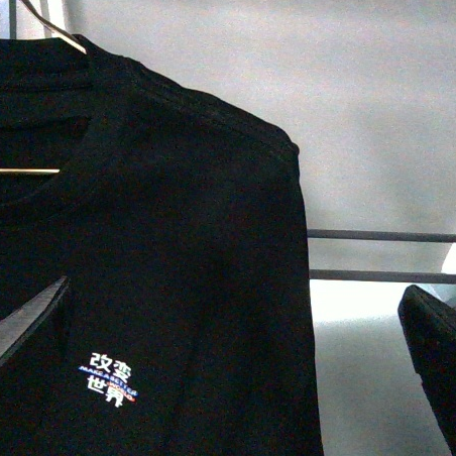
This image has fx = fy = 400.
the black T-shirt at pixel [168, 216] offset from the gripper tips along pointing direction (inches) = 5.4
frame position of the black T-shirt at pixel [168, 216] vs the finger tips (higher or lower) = higher
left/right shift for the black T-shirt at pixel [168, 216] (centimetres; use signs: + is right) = -2.7
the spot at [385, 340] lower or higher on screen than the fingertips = lower
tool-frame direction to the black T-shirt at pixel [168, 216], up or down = down
